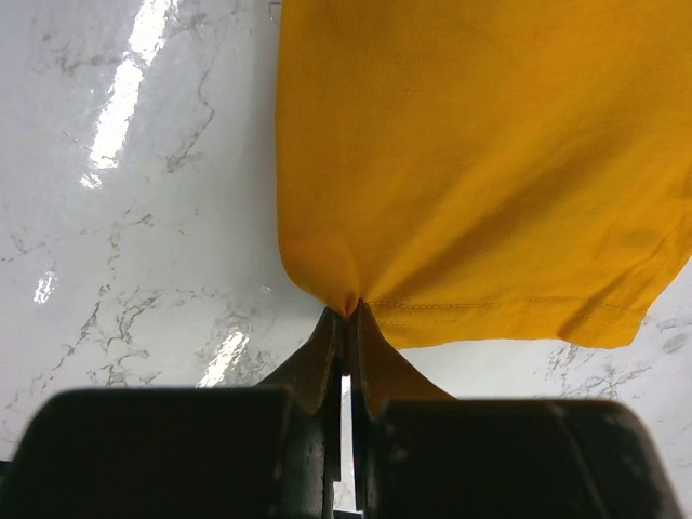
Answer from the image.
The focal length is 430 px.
Which is closest to the camera between pixel (x=57, y=17) and pixel (x=417, y=345)? -> pixel (x=57, y=17)
Pixel (x=524, y=284) is how far from the camera, in inches? Number only. -> 6.4
Which one's nearer, pixel (x=307, y=306) or pixel (x=109, y=243)? -> pixel (x=109, y=243)
Say the depth of pixel (x=464, y=269). I need it in inches. Number only. -> 6.0
Tell me the distance from the camera to pixel (x=266, y=72). I need it in inches. Number only. -> 4.2
How far is it from pixel (x=464, y=269) over to pixel (x=307, y=306), in inches? Number only. -> 2.3
Taking depth into account, what's the distance between pixel (x=57, y=17) and pixel (x=524, y=284), in inches? Number only. -> 6.4
